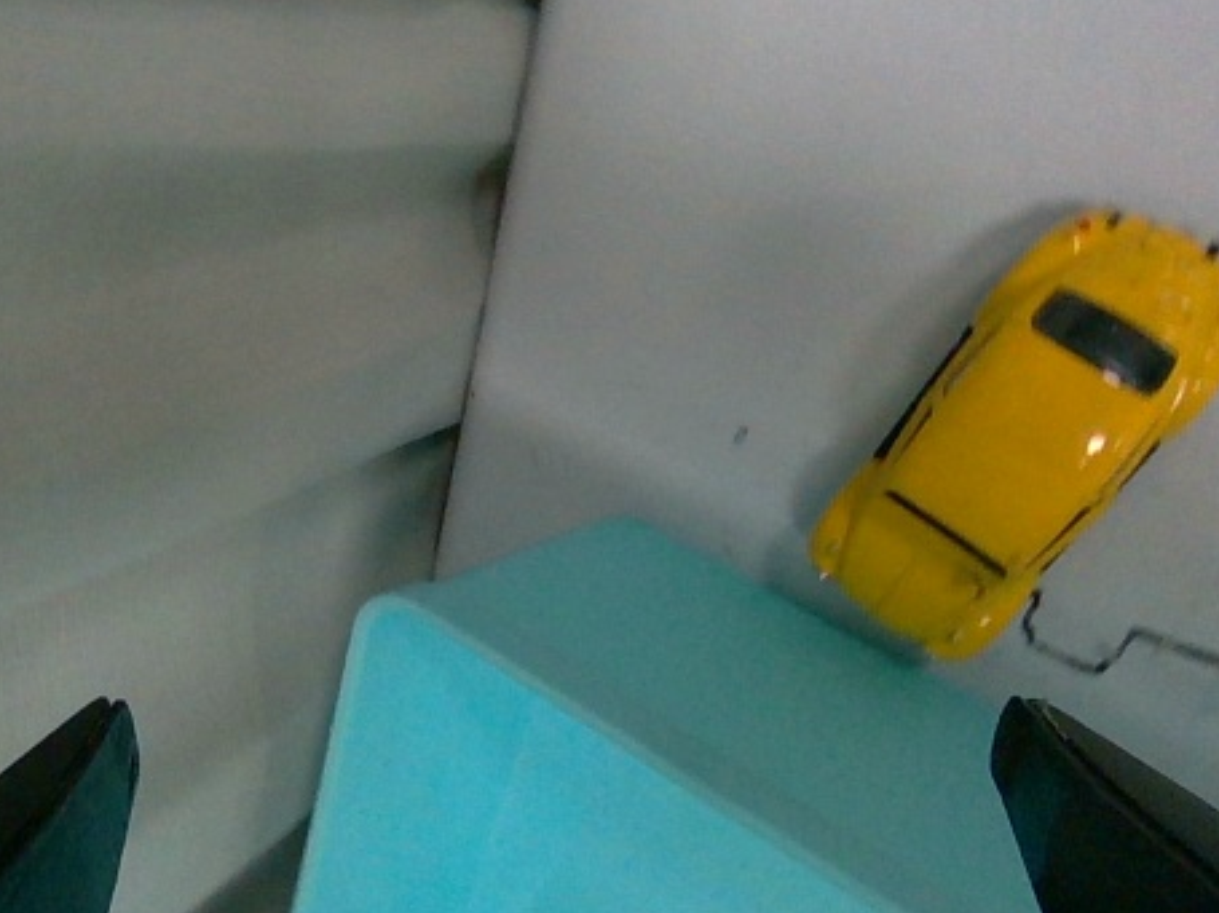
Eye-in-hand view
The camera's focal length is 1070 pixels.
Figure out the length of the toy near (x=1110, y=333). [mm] 100 millimeters.
